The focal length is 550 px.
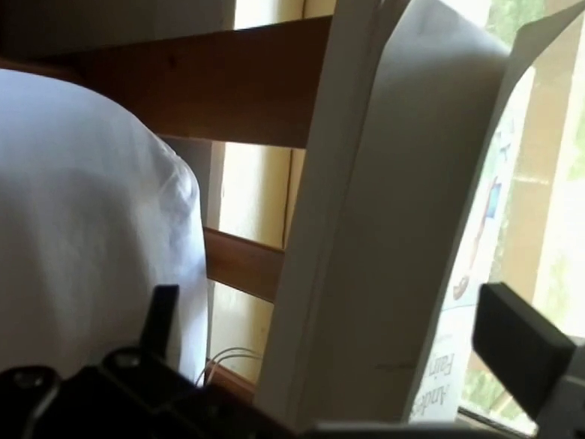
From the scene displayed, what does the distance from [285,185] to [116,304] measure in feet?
0.89

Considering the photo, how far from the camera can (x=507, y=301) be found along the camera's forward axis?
0.493ft

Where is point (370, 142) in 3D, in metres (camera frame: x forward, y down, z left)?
(0.232, -0.032, -0.031)

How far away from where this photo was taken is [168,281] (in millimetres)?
327

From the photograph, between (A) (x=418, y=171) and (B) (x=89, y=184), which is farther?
(B) (x=89, y=184)

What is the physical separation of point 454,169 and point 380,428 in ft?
0.59

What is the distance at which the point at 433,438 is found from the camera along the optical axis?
96 mm

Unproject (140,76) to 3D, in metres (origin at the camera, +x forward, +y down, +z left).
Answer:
(0.449, -0.118, 0.126)

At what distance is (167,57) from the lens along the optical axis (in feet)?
1.38

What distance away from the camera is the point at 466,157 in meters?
0.26

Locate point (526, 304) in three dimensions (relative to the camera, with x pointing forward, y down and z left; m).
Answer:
(0.146, 0.022, -0.058)

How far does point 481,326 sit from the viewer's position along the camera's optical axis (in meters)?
0.16

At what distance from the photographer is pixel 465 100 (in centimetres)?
25.0

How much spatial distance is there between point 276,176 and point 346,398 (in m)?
0.29

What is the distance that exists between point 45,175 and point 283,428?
0.732 feet

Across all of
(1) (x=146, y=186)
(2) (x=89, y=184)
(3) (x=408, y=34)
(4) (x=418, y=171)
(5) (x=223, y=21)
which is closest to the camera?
(3) (x=408, y=34)

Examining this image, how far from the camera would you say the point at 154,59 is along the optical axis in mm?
433

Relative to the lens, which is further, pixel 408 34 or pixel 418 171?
pixel 418 171

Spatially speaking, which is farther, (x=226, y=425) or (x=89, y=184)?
(x=89, y=184)

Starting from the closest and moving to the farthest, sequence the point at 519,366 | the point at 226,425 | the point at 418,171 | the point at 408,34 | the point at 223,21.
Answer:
the point at 226,425 → the point at 519,366 → the point at 408,34 → the point at 418,171 → the point at 223,21

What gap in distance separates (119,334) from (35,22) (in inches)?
28.24

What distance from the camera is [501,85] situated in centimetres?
24.9
